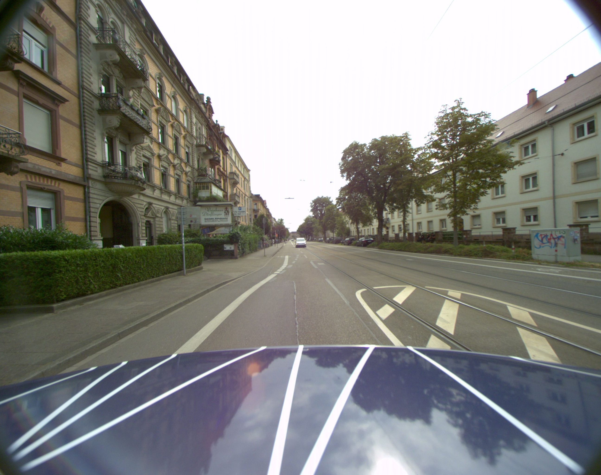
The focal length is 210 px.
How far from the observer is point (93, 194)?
11.1m

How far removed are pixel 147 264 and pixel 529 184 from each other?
29197 millimetres

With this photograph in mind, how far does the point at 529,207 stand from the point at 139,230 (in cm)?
3206

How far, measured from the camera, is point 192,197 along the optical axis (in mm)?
22791

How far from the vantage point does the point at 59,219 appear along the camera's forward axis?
9.60 m

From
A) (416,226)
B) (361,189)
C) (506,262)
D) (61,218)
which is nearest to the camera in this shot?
(61,218)

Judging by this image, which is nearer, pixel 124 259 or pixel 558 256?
pixel 124 259

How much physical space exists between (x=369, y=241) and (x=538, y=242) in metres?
21.4

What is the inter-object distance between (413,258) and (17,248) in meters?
18.5

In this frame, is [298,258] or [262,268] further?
[298,258]

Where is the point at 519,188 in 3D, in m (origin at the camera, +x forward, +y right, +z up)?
(19.86, 20.45, 4.86)

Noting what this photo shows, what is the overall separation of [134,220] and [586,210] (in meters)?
32.2

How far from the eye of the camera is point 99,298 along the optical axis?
558 centimetres

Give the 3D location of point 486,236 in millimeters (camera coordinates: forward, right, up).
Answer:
(23374, 20451, 413)

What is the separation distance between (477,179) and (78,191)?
77.5 feet

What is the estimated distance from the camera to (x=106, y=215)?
14509 mm

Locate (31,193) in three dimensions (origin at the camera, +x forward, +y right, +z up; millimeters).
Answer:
(8755, -11226, 1916)

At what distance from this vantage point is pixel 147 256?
714 centimetres

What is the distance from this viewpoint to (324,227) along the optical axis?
68.2m

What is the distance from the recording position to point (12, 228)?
26.1ft

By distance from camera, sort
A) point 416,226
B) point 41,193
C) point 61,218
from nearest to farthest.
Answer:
point 41,193 → point 61,218 → point 416,226

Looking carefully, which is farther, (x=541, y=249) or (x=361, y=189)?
(x=361, y=189)

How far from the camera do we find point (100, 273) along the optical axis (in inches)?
217
